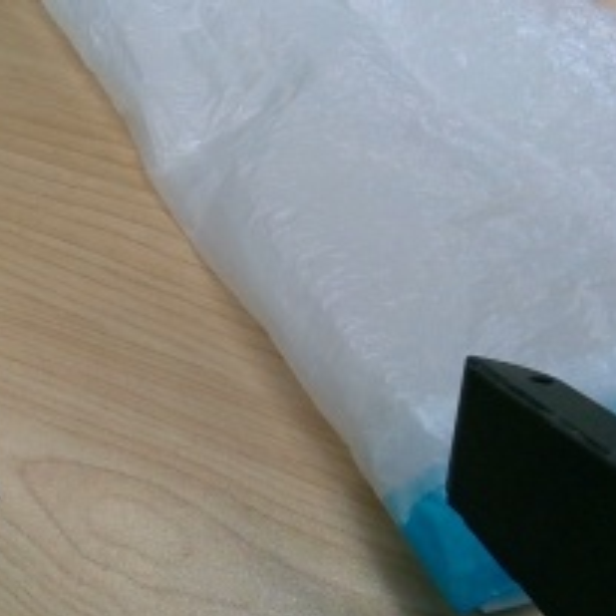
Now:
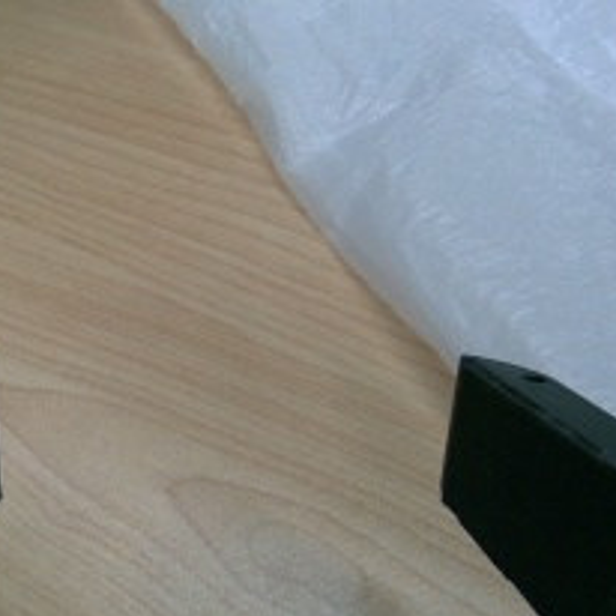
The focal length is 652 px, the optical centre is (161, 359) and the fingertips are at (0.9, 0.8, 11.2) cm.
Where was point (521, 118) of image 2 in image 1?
[362, 121]
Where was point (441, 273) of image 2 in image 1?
[272, 264]
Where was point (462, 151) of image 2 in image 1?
[305, 152]
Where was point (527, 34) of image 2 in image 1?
[385, 44]
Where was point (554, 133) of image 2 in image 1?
[390, 134]
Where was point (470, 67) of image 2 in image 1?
[323, 75]
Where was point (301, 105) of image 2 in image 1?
[171, 113]
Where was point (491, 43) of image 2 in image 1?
[345, 53]
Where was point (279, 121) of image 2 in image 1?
[151, 129]
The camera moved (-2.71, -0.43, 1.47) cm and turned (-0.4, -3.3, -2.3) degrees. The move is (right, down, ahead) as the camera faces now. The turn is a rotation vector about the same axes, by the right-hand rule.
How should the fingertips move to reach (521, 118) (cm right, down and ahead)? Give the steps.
In image 1: (362, 121)
Lens distortion: small
With the camera's turn undone = (362, 121) rotated by (0.4, 3.3, 2.3) degrees = (414, 120)
Shift in x = 414 - 521 = -107 px
Pixels from centre = 414 - 161 = 253 px
Depth = (focal length * move right - pixels from centre * move ahead) / shift = (652 * (-2.71) - 253 * 1.47) / (-107) = (-1766.92 - 371.91) / (-107) = -2138.83 / (-107) = 20.0 cm
Right of the camera: about 11.2 cm
Down from the camera: about -7.5 cm
Offset = (right, down, depth) - fingertips = (11.2, -7.5, 20.0) - (0.9, 0.8, 11.2) = (10.3, -8.3, 8.8) cm
Is that point where the fingertips would close? no
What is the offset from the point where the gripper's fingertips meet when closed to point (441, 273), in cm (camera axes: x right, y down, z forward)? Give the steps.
In image 1: (272, 264)
Lens distortion: small
With the camera's turn undone = (272, 264) rotated by (0.4, 3.3, 2.3) degrees = (315, 264)
Shift in x = 315 - 441 = -126 px
Pixels from centre = 315 - 161 = 154 px
Depth = (focal length * move right - pixels from centre * move ahead) / shift = (652 * (-2.71) - 154 * 1.47) / (-126) = (-1766.92 - 226.38) / (-126) = -1993.3 / (-126) = 15.8 cm
Right of the camera = (x - centre x) * depth / focal length = (441 - 161) * 15.8 / 652 = 6.8 cm
Down from the camera = (y - centre y) * depth / focal length = (273 - 359) * 15.8 / 652 = -2.1 cm
Offset = (right, down, depth) - fingertips = (6.8, -2.1, 15.8) - (0.9, 0.8, 11.2) = (5.9, -2.9, 4.6) cm
Is that point where the fingertips would close? no
